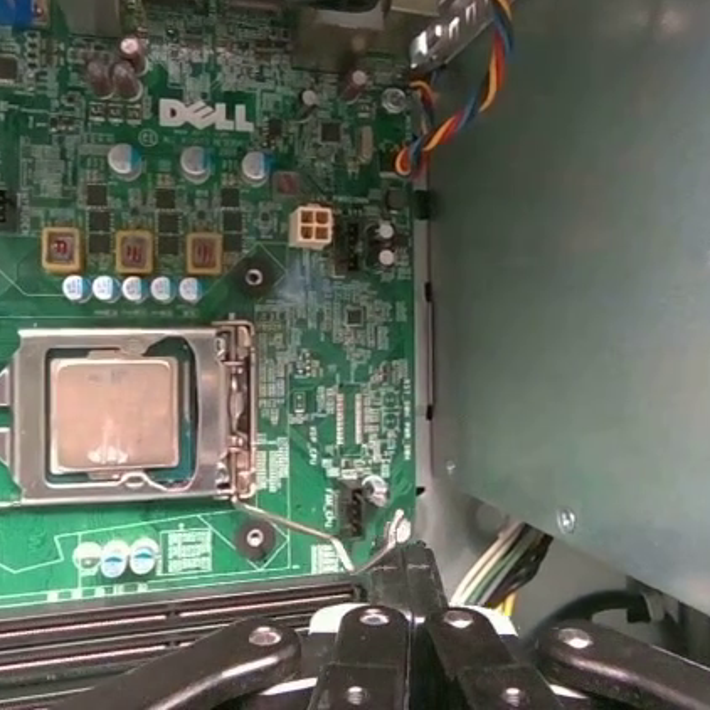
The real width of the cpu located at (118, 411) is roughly 3.3 cm.
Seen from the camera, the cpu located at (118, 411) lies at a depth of 17.5 cm.
